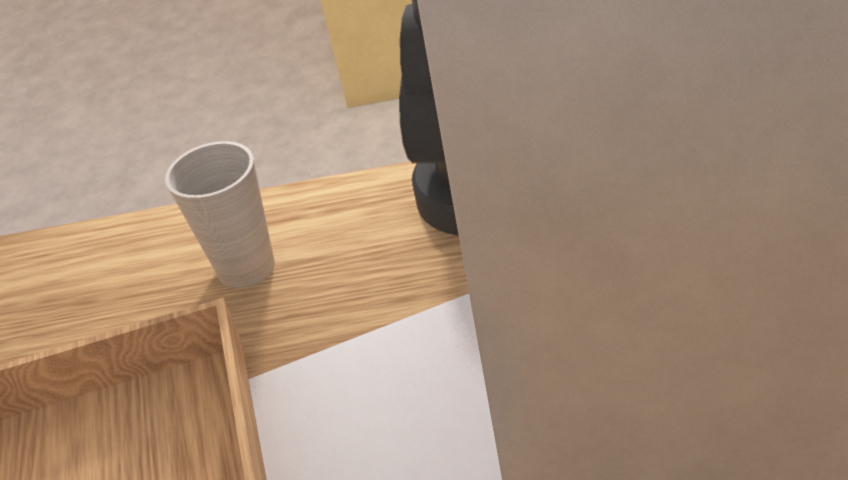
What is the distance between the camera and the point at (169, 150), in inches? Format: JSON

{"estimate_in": 108.2}

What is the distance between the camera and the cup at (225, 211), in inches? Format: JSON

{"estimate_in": 32.1}

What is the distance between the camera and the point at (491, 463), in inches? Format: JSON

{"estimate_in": 27.7}

